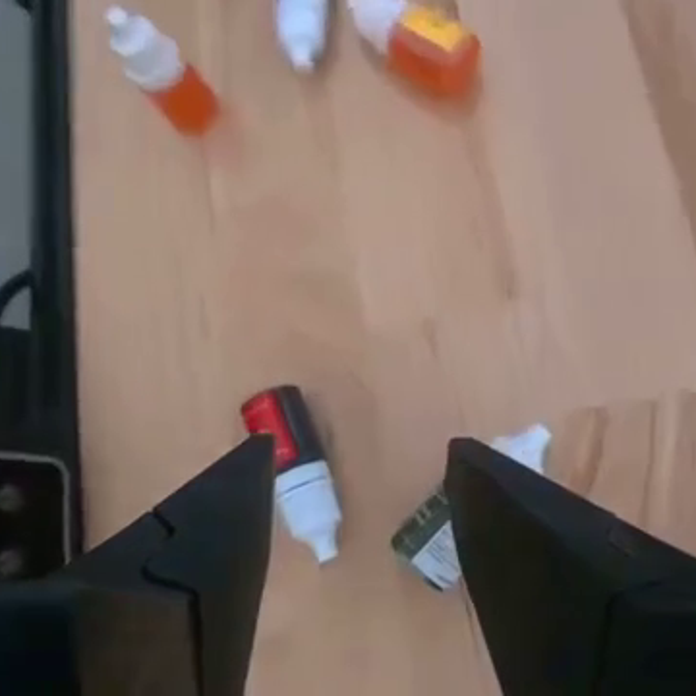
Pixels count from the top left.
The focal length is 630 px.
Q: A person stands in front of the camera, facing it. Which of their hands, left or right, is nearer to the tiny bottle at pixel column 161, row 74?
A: right
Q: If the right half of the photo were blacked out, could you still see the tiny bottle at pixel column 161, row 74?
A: yes
